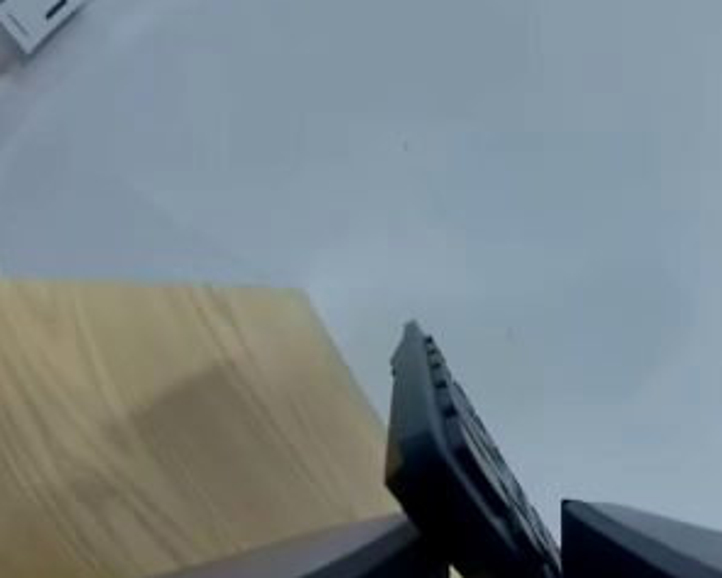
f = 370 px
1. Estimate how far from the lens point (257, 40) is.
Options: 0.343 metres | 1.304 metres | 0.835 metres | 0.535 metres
0.535 metres
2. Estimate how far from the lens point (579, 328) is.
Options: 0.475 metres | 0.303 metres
0.475 metres
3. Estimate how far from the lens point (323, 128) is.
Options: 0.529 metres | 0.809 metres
0.529 metres
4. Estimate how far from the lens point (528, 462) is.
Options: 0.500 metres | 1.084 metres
0.500 metres
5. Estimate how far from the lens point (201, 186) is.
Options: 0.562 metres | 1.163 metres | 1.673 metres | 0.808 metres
0.562 metres
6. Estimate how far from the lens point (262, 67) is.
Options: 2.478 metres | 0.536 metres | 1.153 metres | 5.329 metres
0.536 metres
